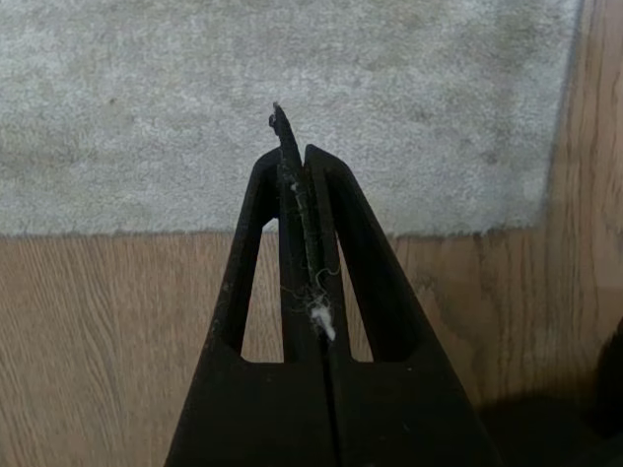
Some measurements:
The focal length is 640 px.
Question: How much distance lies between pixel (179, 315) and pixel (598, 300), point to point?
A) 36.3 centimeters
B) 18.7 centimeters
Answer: A

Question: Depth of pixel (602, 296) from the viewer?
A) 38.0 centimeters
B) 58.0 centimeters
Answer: B

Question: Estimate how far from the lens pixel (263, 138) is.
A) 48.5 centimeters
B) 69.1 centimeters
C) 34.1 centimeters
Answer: A

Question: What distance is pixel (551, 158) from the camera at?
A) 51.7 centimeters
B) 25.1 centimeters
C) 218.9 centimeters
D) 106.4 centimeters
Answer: A

